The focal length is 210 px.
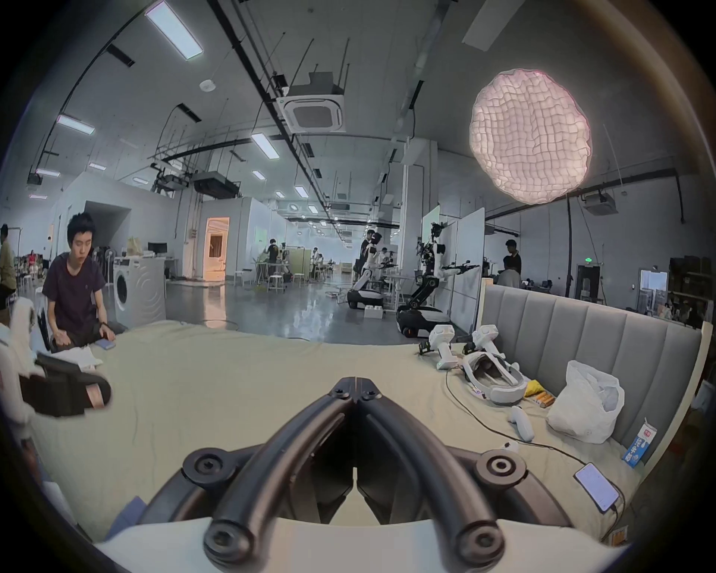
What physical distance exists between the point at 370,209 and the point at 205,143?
239.09 inches

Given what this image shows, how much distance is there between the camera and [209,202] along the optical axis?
5918mm

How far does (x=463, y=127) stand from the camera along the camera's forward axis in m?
4.05

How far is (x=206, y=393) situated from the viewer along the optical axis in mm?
474

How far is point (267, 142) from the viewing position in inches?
136.92

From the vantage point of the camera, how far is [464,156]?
18.146 ft

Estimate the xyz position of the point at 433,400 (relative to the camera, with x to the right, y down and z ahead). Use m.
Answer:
(0.239, 0.360, 0.585)

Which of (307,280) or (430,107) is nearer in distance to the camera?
(430,107)

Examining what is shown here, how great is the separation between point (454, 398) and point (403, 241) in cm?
556.3

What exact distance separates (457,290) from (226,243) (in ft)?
22.75

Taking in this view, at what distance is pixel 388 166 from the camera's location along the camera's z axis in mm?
6169

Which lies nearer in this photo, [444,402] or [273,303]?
[444,402]

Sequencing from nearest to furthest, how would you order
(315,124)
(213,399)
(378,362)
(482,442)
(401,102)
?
(482,442) → (213,399) → (378,362) → (315,124) → (401,102)

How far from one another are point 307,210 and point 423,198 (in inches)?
159.44

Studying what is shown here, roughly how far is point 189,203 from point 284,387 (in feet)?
25.45

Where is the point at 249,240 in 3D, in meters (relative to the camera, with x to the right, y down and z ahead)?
(-3.535, -1.501, 6.219)

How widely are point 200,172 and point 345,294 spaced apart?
6272 mm

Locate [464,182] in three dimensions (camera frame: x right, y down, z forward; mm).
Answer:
(3536, -3489, 5948)

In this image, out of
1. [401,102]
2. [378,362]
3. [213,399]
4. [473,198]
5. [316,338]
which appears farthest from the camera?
[473,198]

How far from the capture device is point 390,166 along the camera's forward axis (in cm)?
613.0

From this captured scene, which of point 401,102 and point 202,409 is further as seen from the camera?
point 401,102

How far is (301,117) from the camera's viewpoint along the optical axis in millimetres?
2621

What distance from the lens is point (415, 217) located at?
226.18 inches
